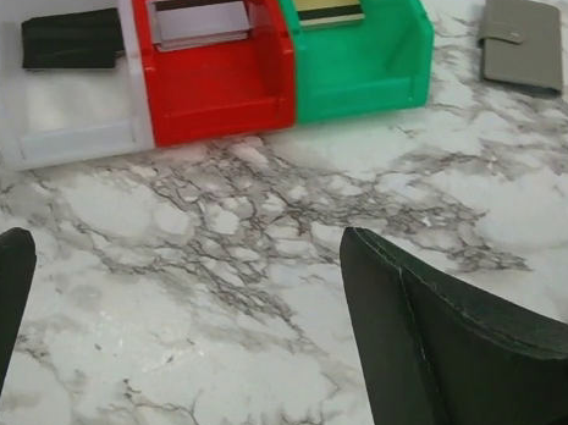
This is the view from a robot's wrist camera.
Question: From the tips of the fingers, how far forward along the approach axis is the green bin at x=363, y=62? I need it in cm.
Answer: 33.0 cm or so.

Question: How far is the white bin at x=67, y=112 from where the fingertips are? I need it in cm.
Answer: It's 36.4 cm.

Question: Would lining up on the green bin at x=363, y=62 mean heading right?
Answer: yes

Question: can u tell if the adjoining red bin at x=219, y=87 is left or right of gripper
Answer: Going by the photo, right.

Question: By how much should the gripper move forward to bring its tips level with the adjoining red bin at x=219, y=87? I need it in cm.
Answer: 29.9 cm in the pointing direction.

